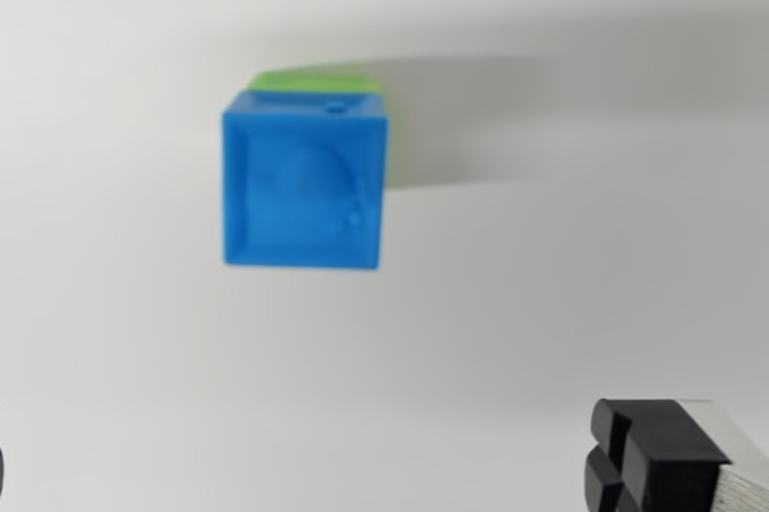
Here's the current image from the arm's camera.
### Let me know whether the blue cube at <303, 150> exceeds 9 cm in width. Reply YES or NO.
NO.

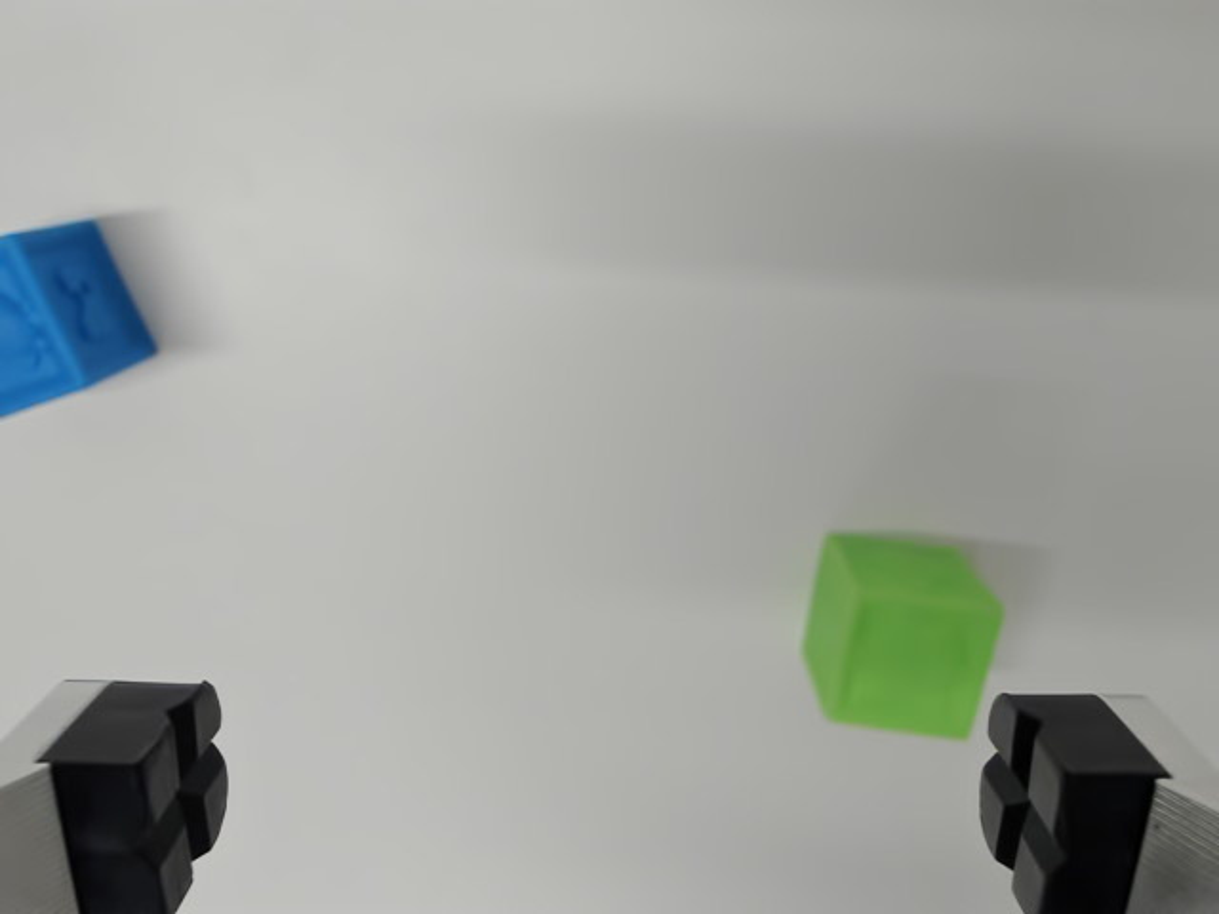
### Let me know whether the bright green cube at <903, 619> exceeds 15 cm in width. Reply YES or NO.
NO.

